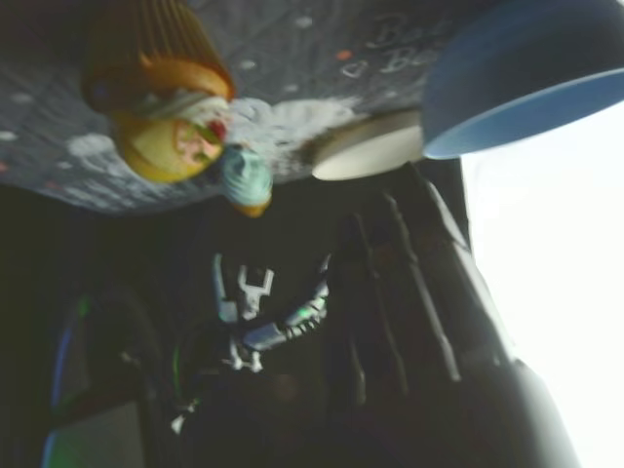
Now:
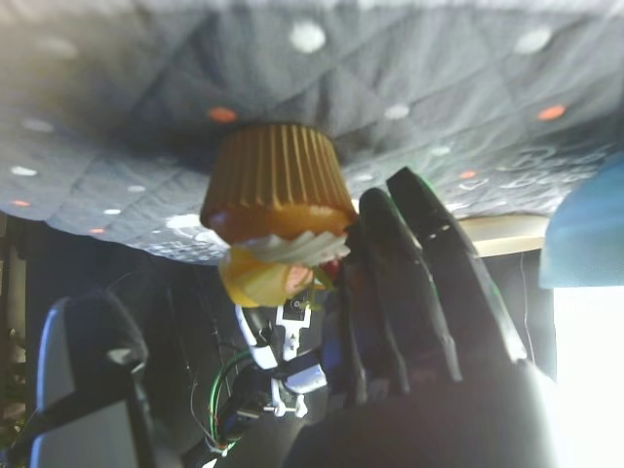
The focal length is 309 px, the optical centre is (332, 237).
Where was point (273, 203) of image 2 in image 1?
[140, 57]
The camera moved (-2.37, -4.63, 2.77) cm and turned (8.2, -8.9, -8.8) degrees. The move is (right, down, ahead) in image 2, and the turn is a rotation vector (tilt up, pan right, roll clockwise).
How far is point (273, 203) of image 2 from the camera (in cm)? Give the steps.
In image 1: (140, 57)
Lens distortion: too large to triangulate
Depth by eye ≈ 9.4 cm
